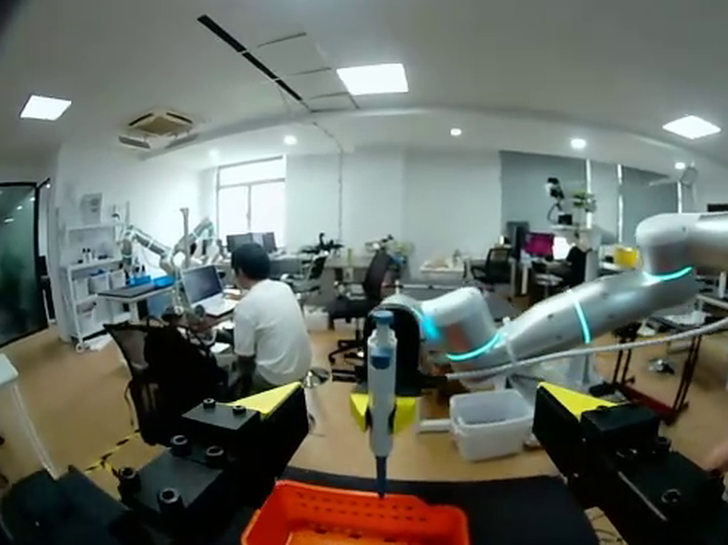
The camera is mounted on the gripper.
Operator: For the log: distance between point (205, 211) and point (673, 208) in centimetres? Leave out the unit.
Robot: 947
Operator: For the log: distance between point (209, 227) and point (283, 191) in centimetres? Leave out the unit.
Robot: 243
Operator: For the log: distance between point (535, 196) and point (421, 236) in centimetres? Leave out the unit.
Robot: 211
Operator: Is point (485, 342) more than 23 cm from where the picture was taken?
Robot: yep
